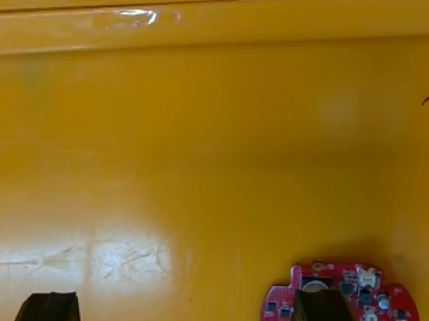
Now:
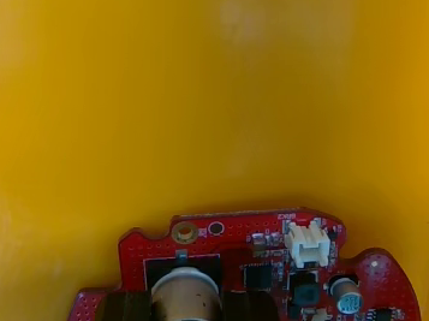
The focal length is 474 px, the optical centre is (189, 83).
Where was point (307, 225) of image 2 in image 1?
[367, 269]
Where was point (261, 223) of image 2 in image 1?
[348, 266]
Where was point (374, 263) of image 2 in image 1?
[396, 289]
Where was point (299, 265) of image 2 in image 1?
[363, 285]
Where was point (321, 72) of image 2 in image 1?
[372, 208]
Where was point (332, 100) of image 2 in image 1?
[377, 218]
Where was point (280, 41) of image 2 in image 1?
[355, 196]
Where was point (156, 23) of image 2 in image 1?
[310, 189]
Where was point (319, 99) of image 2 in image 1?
[372, 218]
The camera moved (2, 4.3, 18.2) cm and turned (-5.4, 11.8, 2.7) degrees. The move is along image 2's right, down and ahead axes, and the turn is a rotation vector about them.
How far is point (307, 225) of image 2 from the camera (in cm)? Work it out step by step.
Same point in image 1: (367, 269)
Lens distortion: small
Without the rotation = (367, 269) rotated by (5.4, -11.8, -2.7) degrees = (265, 205)
Disparity in x = 265 - 307 = -42 px
Pixels from centre = 265 - 189 = 76 px
Depth = (focal length * move right - pixels from centre * move ahead) / disparity = (474 * 2 - 76 * 18.2) / (-42) = (948 - 1383.2) / (-42) = -435.2 / (-42) = 10.4 cm
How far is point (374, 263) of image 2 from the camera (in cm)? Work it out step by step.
Same point in image 1: (396, 289)
Lens distortion: small
Without the rotation = (396, 289) rotated by (5.4, -11.8, -2.7) degrees = (291, 220)
Disparity in x = 291 - 374 = -83 px
Pixels from centre = 291 - 189 = 102 px
Depth = (focal length * move right - pixels from centre * move ahead) / disparity = (474 * 2 - 102 * 18.2) / (-83) = (948 - 1856.4) / (-83) = -908.4 / (-83) = 10.9 cm
